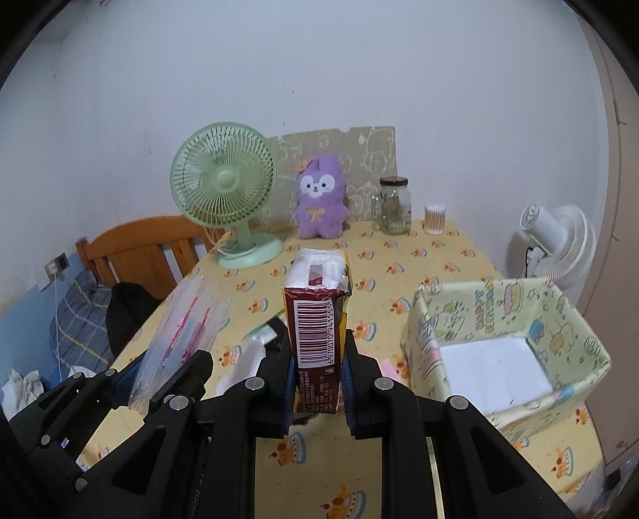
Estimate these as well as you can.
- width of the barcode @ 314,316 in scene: 0.6 inches
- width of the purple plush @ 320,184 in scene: 4.8 inches
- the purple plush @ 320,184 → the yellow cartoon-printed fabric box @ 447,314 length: 18.6 inches
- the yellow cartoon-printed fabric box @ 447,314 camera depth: 9.7 inches
